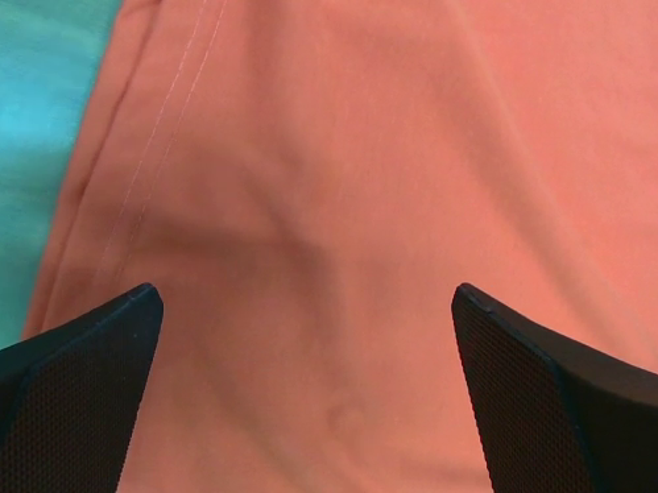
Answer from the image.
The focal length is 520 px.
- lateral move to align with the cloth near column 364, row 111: 0.020 m right.
